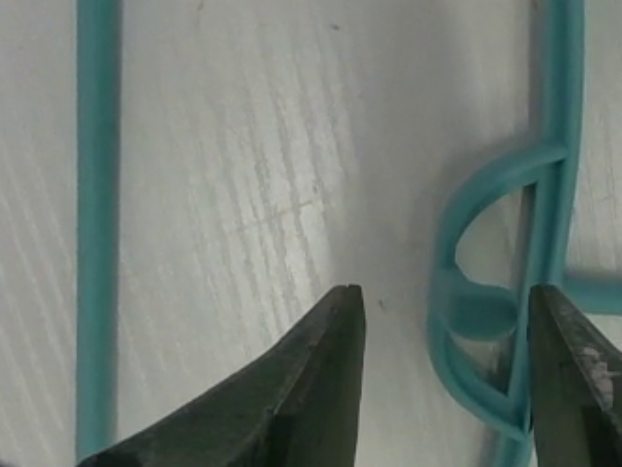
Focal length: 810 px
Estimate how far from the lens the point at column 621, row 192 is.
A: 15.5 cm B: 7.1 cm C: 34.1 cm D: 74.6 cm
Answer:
A
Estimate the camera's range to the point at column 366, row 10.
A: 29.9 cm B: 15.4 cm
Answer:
B
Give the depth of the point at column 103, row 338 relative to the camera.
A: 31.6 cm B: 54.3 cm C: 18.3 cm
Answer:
C
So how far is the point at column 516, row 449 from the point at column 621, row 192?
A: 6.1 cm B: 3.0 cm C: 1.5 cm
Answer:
A
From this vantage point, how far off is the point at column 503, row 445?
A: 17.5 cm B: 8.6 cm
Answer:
A
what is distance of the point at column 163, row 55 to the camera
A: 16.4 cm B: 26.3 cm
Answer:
A
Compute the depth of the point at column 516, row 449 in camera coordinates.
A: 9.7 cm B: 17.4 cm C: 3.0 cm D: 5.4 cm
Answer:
B
